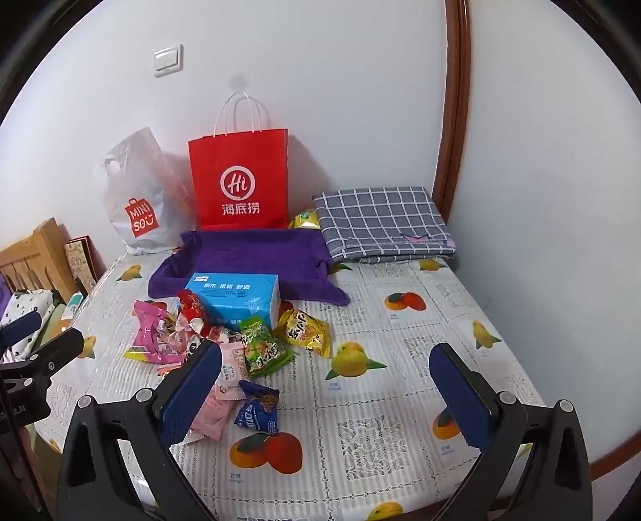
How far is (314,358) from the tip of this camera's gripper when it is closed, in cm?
22.7

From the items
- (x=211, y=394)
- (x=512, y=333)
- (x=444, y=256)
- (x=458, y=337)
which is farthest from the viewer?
(x=444, y=256)

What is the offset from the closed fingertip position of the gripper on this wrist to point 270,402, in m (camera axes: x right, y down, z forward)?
(-0.067, 0.116, 0.126)

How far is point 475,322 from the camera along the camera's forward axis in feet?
1.27

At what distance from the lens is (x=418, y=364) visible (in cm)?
32.7

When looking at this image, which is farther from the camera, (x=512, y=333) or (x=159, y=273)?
(x=512, y=333)

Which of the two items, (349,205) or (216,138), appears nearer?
(216,138)

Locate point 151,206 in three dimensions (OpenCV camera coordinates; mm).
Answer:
(-425, -161, 473)

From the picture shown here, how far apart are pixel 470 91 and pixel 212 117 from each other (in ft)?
2.32

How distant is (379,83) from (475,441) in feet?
2.36

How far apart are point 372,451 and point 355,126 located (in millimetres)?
692

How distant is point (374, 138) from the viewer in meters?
0.60

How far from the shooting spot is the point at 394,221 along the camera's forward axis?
0.62 meters

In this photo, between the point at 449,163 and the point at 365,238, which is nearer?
the point at 365,238

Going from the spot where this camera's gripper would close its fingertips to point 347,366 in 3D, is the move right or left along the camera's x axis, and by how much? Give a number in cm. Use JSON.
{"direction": "right", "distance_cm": 2.8}

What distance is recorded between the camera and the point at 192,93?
17.41 inches

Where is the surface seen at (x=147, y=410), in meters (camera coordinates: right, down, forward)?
(-0.056, 0.043, 0.053)

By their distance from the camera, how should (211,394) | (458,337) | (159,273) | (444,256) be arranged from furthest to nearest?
(444,256) → (159,273) → (458,337) → (211,394)

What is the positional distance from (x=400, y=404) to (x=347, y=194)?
0.53m

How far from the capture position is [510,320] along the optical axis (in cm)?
47.3

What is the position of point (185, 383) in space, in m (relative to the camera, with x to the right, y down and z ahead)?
(-0.051, 0.040, 0.072)

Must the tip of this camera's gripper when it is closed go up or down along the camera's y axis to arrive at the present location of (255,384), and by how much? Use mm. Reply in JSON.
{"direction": "down", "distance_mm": 99}

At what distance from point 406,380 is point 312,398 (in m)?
0.13

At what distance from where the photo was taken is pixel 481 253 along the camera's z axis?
0.58 metres

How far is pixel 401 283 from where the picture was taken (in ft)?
1.60

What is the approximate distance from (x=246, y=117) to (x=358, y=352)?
600 mm

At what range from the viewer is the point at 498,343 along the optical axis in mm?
353
